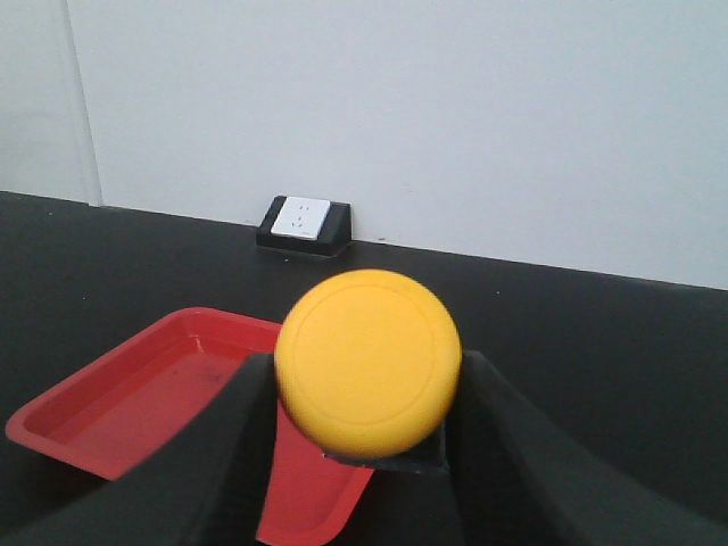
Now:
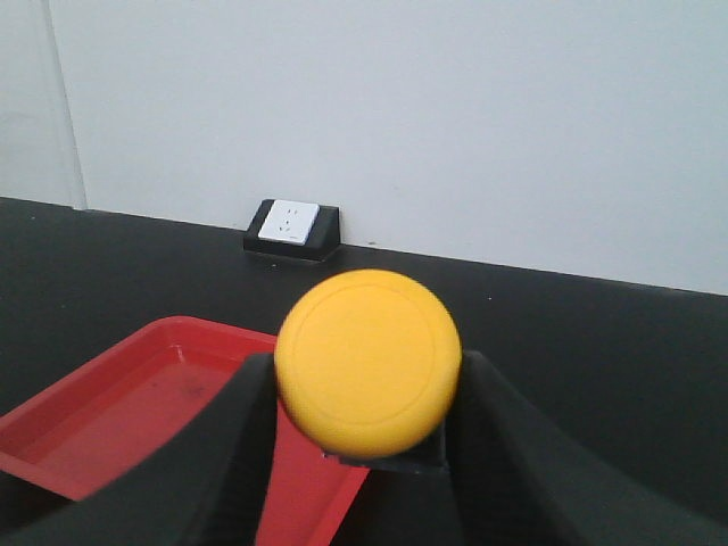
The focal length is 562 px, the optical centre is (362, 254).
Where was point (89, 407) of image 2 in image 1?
[113, 393]
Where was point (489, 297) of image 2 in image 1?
[497, 291]
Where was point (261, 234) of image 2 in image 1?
[273, 230]
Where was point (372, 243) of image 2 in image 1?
[383, 239]
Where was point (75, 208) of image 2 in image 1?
[91, 205]
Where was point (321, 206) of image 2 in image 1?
[332, 203]
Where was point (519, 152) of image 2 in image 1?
[526, 151]
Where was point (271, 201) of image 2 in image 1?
[283, 198]
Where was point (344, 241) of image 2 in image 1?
[354, 237]
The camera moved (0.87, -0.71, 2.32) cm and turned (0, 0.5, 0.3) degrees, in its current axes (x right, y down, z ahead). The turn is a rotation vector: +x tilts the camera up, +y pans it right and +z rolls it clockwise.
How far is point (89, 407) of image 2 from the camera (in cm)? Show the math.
In image 1: (113, 393)
Lens distortion: small
Without the rotation = (113, 393) rotated by (0, -0.5, -0.3) degrees = (108, 395)
Shift in x = 108 - 89 = 19 px
Pixels from centre = 108 - 362 = -254 px
Depth = (focal length * move right - pixels from centre * move ahead) / shift = (562 * 0.87 - (-254) * 2.32) / 19 = (488.94 - (-589.28)) / 19 = 1078.22 / 19 = 56.7 cm
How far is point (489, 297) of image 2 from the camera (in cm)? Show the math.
In image 1: (497, 291)
Lens distortion: small
Without the rotation = (497, 291) rotated by (0, -0.5, -0.3) degrees = (492, 290)
Shift in y = 290 - 297 = -7 px, too small to triangulate
Depth by eye ≈ 80.4 cm
